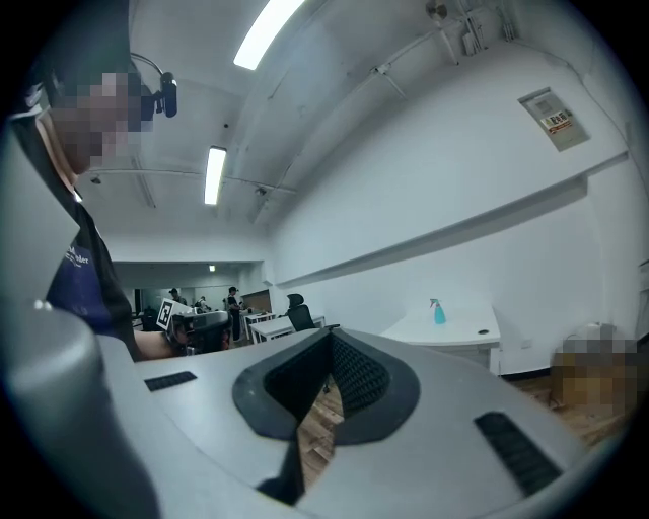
- which one is more distant point column 462, row 220 or point column 236, row 200
Tell me briefly.
- It's point column 236, row 200.
- Distance from the spray bottle at column 439, row 312 to point column 216, row 189? Tell me briefly.
- My estimate is 312cm.
- Point column 207, row 182 and the spray bottle at column 439, row 312: which of them is farther from the lens? Tell me briefly.
- Point column 207, row 182 sits farther back.
- How distant is point column 311, row 168 from point column 255, row 311? Tell me briefly.
- Looks like 455cm.
- point column 311, row 168 further from lens than point column 216, row 189
(Y/N)
- Y
